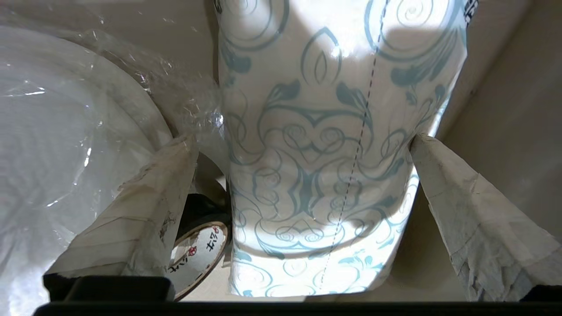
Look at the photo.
how far away is the spot at (196, 269) from the camera in this shot
Answer in centimeters. Number only.
16.4

distance from camera to the spot at (185, 281) (centimeters)? Number only.
16.1

How distant is the spot at (185, 281) from the spot at (196, 269) (centimeters)? Number only.
0.9

